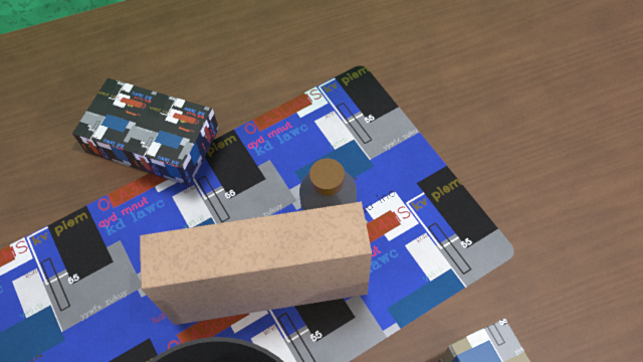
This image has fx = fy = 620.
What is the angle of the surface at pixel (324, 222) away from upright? Approximately 90 deg
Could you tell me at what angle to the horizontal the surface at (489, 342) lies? Approximately 0 deg
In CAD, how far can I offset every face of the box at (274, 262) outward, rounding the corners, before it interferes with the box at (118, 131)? Approximately 10.0 centimeters
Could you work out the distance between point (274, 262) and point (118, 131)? Approximately 25.6 centimeters
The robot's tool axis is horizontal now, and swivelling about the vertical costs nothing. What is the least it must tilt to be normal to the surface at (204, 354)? Approximately 2 deg
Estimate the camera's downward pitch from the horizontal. Approximately 62 deg
